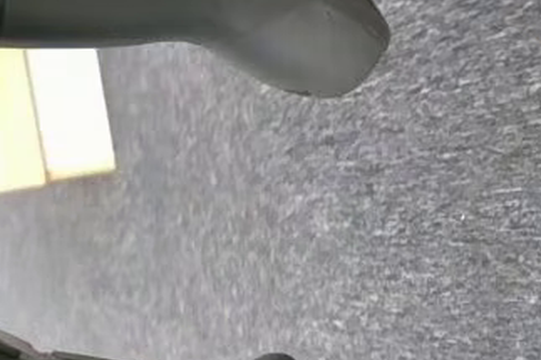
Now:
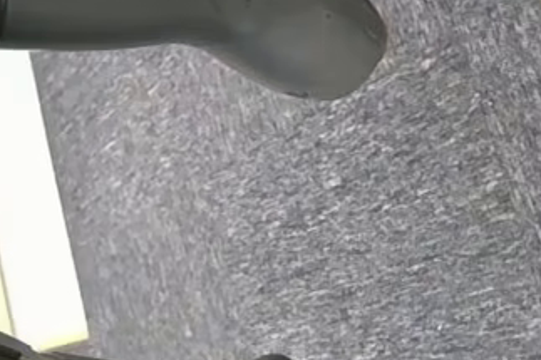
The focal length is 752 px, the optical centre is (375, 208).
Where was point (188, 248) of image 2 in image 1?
[220, 97]
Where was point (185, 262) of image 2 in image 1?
[216, 110]
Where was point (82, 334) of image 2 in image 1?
[110, 163]
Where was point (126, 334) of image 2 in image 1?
[153, 170]
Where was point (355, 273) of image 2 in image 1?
[385, 150]
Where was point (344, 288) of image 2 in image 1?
[372, 163]
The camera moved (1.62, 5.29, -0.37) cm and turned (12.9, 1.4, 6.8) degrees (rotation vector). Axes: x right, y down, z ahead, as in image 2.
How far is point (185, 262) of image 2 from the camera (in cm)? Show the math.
Same point in image 1: (216, 110)
Lens distortion: small
Corrected for the turn = (216, 110) rotated by (-12.9, -1.4, -6.8) degrees = (196, 300)
Disparity in y = 300 - 262 = 38 px
Pixels from centre = 300 - 208 = 92 px
Depth = (focal length * move down - pixels from centre * move ahead) / disparity = (752 * 5.29 - 92 * (-0.37)) / 38 = (3978.08 - (-34.04)) / 38 = 4012.12 / 38 = 105.6 cm
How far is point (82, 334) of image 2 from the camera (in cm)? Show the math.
Same point in image 1: (110, 163)
Lens distortion: small
Corrected for the turn = (110, 163) rotated by (-12.9, -1.4, -6.8) degrees = (91, 367)
Disparity in y = 367 - 334 = 33 px
Pixels from centre = 367 - 208 = 159 px
Depth = (focal length * move down - pixels from centre * move ahead) / disparity = (752 * 5.29 - 159 * (-0.37)) / 33 = (3978.08 - (-58.83)) / 33 = 4036.91 / 33 = 122.3 cm
